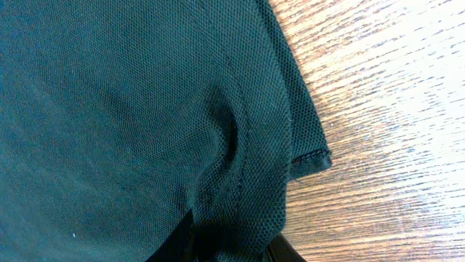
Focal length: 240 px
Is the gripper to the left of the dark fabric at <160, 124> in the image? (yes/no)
no
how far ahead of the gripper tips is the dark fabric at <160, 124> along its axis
0.6 inches
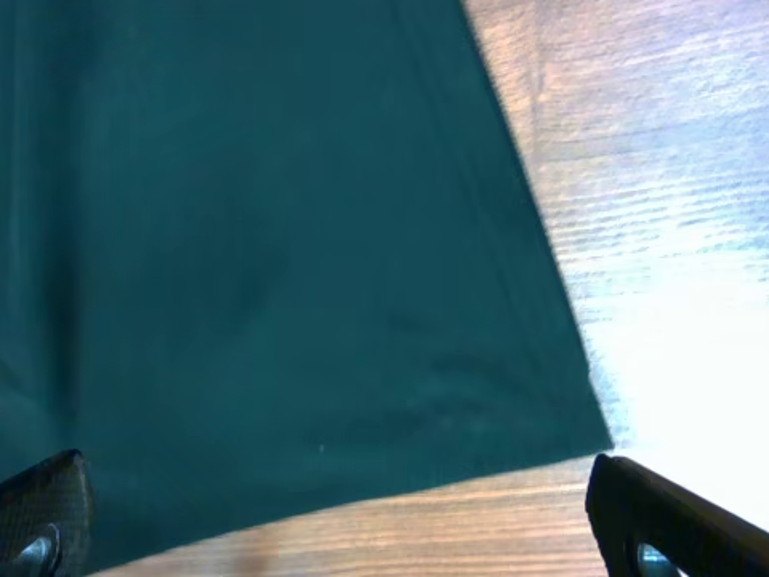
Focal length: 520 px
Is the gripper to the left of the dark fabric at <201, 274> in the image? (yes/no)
no
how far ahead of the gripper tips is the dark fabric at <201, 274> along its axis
5.6 inches
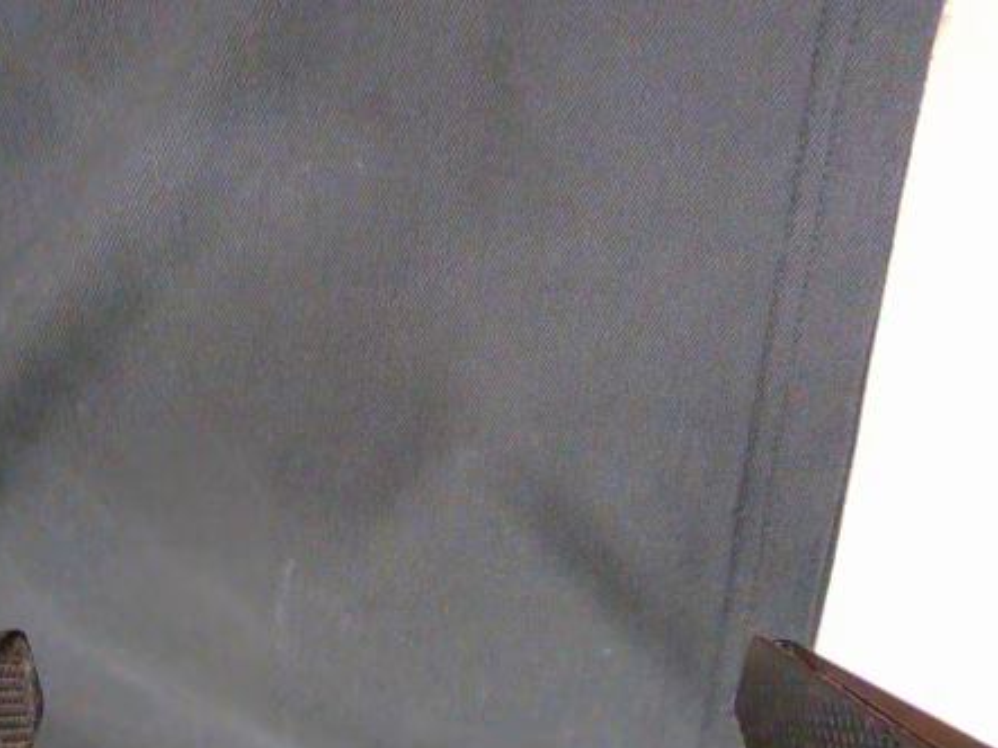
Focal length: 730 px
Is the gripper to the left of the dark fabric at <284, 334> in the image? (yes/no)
no
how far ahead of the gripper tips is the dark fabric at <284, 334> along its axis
3.7 inches
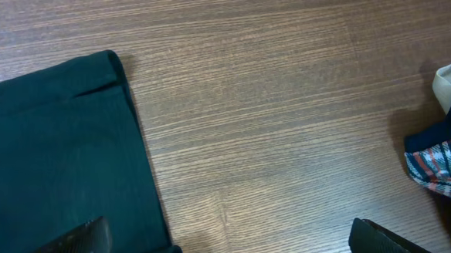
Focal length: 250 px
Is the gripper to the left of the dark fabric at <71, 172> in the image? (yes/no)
no
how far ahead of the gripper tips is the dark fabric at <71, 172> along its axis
4.6 inches
